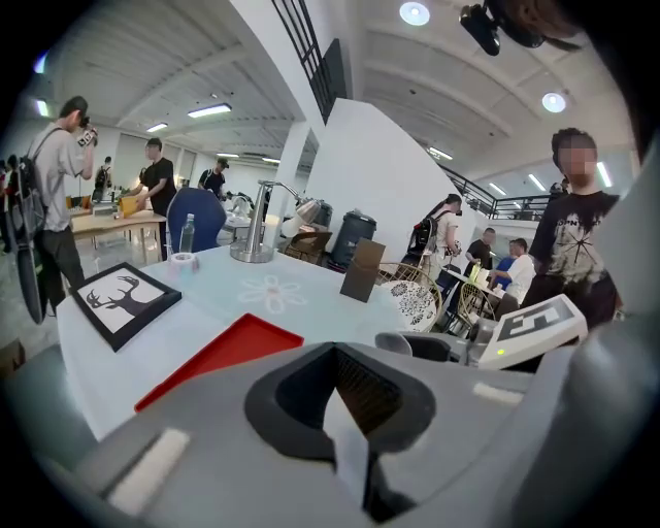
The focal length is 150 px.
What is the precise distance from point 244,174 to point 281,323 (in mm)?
5822

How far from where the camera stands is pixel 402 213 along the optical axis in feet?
9.46

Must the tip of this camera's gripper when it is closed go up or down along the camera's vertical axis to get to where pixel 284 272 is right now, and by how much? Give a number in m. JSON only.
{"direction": "up", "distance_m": 0.032}

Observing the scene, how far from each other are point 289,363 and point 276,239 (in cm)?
269.7

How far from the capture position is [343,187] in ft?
9.51

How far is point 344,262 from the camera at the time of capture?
8.387 feet

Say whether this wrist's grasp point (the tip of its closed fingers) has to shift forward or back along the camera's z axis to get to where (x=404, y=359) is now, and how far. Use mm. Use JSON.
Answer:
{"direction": "back", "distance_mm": 36}

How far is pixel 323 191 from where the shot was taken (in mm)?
2977

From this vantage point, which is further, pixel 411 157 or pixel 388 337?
pixel 411 157

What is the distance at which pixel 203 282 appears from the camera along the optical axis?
0.908 feet

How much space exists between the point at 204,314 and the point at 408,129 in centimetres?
733.1

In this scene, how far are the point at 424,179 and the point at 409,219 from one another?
875mm

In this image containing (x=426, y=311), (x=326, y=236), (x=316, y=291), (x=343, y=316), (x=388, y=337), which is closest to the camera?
(x=388, y=337)

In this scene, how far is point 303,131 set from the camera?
2022mm

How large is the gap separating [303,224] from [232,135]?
4.98 meters

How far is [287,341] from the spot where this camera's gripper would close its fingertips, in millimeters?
143

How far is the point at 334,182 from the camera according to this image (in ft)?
9.53

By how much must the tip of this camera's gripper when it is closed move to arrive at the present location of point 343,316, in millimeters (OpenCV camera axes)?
(18, 57, 219)

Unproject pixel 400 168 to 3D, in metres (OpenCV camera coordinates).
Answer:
(1.365, -1.926, 2.652)

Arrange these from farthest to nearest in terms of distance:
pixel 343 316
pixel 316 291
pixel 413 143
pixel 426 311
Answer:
pixel 413 143, pixel 426 311, pixel 316 291, pixel 343 316

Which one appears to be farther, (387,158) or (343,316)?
(387,158)

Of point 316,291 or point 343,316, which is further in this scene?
point 316,291

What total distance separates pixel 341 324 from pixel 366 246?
235 mm

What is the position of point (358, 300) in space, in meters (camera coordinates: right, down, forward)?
(0.072, 0.096, 0.415)

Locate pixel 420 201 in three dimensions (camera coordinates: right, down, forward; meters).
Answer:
(1.786, -1.294, 2.774)

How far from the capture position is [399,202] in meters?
2.84

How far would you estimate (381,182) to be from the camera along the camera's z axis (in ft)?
9.11
